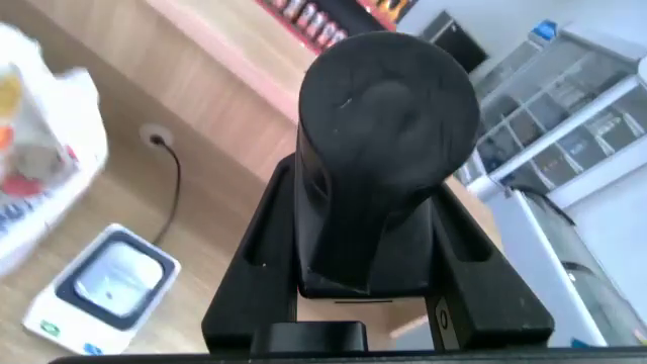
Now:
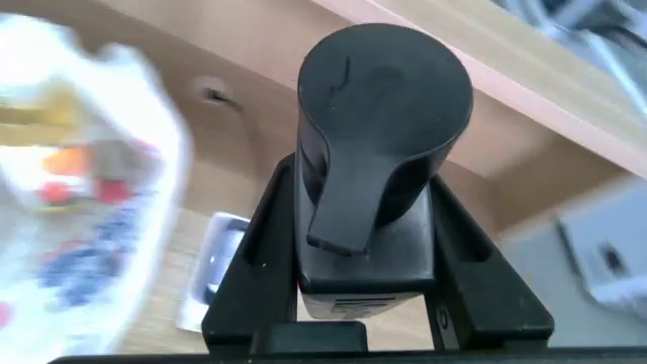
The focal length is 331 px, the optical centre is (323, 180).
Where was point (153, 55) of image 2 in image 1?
[116, 97]
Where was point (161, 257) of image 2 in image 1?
[36, 254]
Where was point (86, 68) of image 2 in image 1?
[33, 68]
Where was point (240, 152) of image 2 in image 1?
[160, 189]
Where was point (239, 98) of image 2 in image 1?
[178, 149]
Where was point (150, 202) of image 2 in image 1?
[49, 201]
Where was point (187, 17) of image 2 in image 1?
[157, 78]
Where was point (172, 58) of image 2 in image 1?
[132, 103]
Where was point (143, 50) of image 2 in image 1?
[109, 91]
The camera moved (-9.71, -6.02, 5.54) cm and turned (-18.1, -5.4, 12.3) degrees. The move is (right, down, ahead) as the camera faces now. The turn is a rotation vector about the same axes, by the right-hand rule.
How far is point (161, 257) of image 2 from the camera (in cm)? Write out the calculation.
Match in image 1: (36, 254)
Lens distortion: small
Corrected for the turn = (36, 254) rotated by (18.1, 5.4, -12.3) degrees = (106, 197)
Shift in y = 197 − 257 = -60 px
Pixels from centre = 197 − 180 = 17 px
Depth = (focal length × move down − pixels from centre × move ahead) ÷ shift = (331 × (-6.02) − 17 × 5.54) ÷ (-60) = (-1992.62 − 94.18) ÷ (-60) = -2086.8 ÷ (-60) = 34.8 cm
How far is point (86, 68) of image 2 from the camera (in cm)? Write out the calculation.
Match in image 1: (33, 68)
Lens distortion: small
Corrected for the turn = (33, 68) rotated by (18.1, 5.4, -12.3) degrees = (22, 20)
Shift in x = 22 − 86 = -64 px
Pixels from centre = 22 − 323 = -301 px
Depth = (focal length × move right − pixels from centre × move ahead) ÷ shift = (331 × (-9.71) − (-301) × 5.54) ÷ (-64) = (-3214.01 − (-1667.54)) ÷ (-64) = -1546.47 ÷ (-64) = 24.2 cm
